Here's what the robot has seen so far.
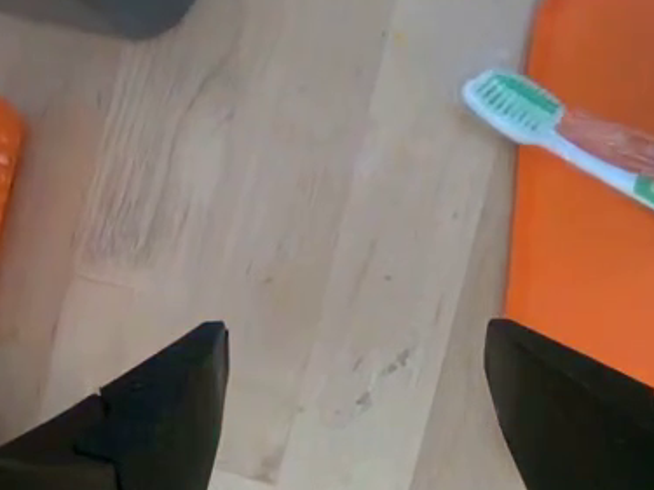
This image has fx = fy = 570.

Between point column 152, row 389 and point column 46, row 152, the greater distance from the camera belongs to point column 46, row 152.
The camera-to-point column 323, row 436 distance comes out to 20 centimetres.
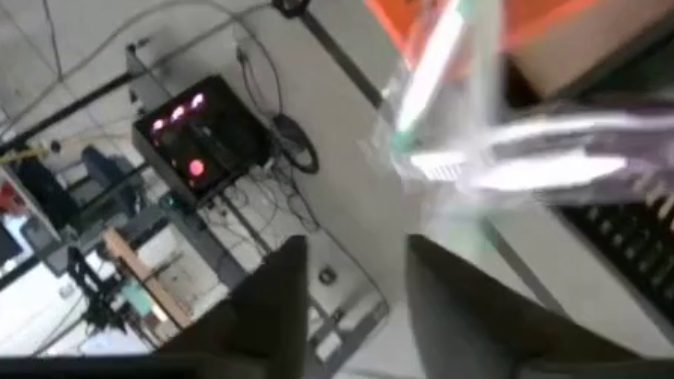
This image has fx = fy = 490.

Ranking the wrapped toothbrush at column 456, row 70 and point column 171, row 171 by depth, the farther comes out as point column 171, row 171.
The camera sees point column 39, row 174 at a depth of 249 centimetres.
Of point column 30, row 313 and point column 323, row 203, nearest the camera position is point column 323, row 203.
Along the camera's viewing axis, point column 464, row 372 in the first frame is 20 centimetres out.
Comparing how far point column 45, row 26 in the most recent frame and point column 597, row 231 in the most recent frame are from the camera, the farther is point column 45, row 26 in the most recent frame.
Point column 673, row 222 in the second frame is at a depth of 20 centimetres.
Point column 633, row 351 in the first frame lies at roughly 20 centimetres from the camera.
